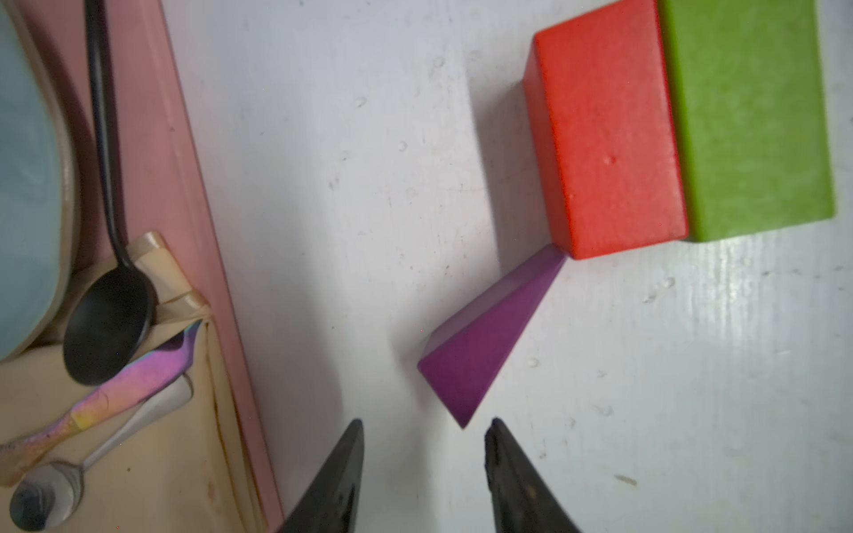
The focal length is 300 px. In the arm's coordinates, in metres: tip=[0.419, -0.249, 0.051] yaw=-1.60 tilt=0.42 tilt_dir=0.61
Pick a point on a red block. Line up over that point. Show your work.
Red block: pixel (596, 95)
Spot straight below the gripper: (446, 372)
Offset right in the image ≈ 0.044 m
Offset up in the image ≈ 0.092 m
Image right, in the arm's axes = (cos(yaw), sin(yaw)) = (cos(-1.60), sin(-1.60)) = (-0.029, -1.000)
Image up, in the arm's axes = (-sin(yaw), cos(yaw)) = (1.000, -0.029)
Move = offset right * image right + offset up * image up = 0.044 * (-0.029, -1.000) + 0.092 * (1.000, -0.029) = (0.091, -0.047) m
New position = tip + move = (0.419, -0.249) + (0.091, -0.047) = (0.510, -0.296) m
Distance to move = sqrt(0.091^2 + (-0.047)^2) = 0.102 m
Lined up to begin with (within 0.02 m)? 0.102 >= 0.02, so no
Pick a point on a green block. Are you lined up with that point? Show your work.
Green block: pixel (742, 47)
Spot straight below the gripper: (446, 372)
Offset right in the image ≈ 0.075 m
Offset up in the image ≈ 0.099 m
Image right, in the arm's axes = (cos(yaw), sin(yaw)) = (cos(-1.60), sin(-1.60)) = (-0.029, -1.000)
Image up, in the arm's axes = (-sin(yaw), cos(yaw)) = (1.000, -0.029)
Move = offset right * image right + offset up * image up = 0.075 * (-0.029, -1.000) + 0.099 * (1.000, -0.029) = (0.097, -0.078) m
New position = tip + move = (0.419, -0.249) + (0.097, -0.078) = (0.516, -0.327) m
Distance to move = sqrt(0.097^2 + (-0.078)^2) = 0.124 m
Lined up (within 0.02 m)? 0.124 >= 0.02, so no
